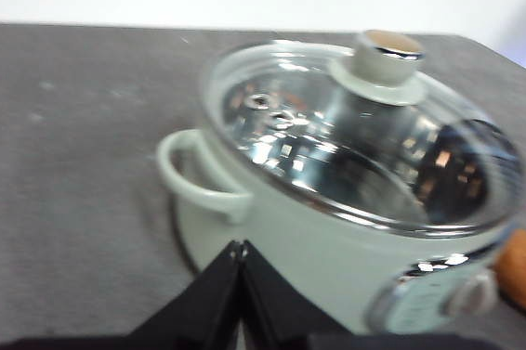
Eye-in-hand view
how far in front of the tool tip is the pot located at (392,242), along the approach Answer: Around 8.3 cm.
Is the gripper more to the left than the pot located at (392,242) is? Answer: Yep.
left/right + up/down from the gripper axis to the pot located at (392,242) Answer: Right 8.2 cm; down 4.4 cm.
